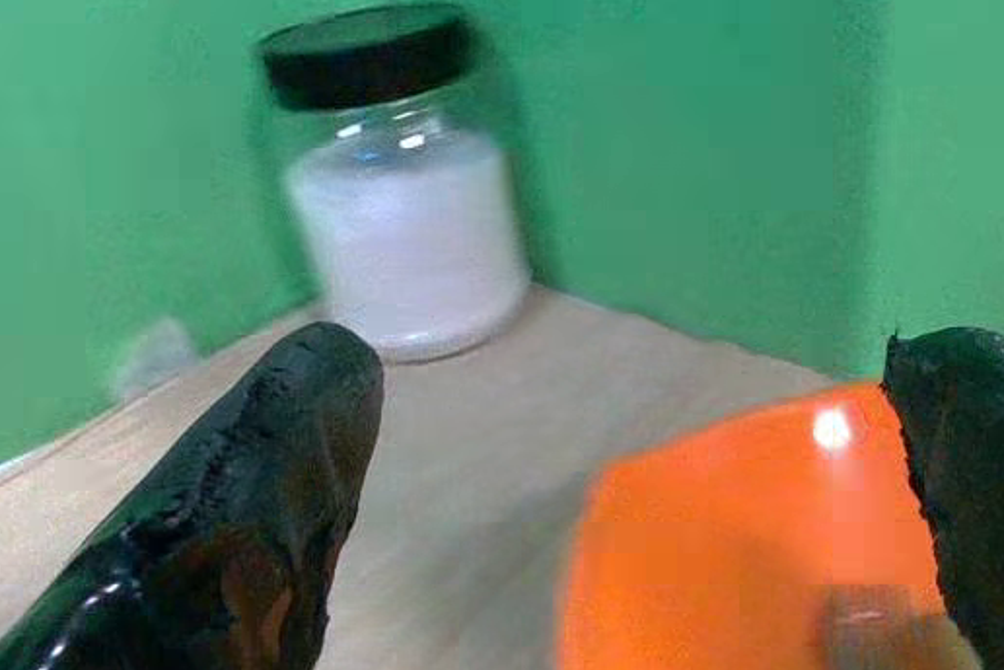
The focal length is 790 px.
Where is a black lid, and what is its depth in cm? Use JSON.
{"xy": [395, 51], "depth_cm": 31.3}
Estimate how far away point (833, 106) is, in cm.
28.0
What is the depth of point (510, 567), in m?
0.27
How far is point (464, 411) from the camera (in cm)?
34.6
